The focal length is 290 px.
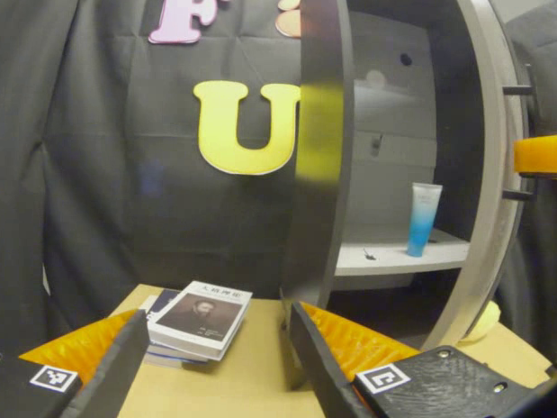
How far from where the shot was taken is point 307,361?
116mm

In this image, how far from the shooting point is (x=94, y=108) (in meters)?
0.78

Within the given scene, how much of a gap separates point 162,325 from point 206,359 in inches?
5.22

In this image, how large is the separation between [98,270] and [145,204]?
1.130 feet

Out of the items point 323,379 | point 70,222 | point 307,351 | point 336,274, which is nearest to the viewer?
point 323,379

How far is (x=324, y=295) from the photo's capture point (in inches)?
16.95

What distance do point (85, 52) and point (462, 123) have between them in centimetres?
125.7

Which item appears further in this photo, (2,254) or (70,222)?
(70,222)

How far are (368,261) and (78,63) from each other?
3.723 ft

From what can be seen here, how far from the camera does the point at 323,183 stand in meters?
0.47

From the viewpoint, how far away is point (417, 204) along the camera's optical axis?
0.49 meters

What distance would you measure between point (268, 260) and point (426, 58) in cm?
92.1

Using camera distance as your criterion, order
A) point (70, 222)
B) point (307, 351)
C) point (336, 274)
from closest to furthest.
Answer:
point (307, 351) < point (336, 274) < point (70, 222)

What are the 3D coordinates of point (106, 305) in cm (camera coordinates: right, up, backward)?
(-63.0, -45.0, -90.8)

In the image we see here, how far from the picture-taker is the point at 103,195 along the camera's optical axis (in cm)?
84.8

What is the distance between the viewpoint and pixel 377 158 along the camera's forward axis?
728mm

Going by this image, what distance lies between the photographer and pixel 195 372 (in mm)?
552

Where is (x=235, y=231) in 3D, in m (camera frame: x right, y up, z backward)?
(-0.143, -0.089, -0.960)

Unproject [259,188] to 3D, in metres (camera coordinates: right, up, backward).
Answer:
(-0.061, 0.075, -0.944)

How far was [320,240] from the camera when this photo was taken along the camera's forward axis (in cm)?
47.0

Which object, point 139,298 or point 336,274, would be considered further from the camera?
point 139,298

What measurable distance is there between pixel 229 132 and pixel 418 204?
2.127 feet

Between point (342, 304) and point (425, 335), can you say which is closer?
point (425, 335)
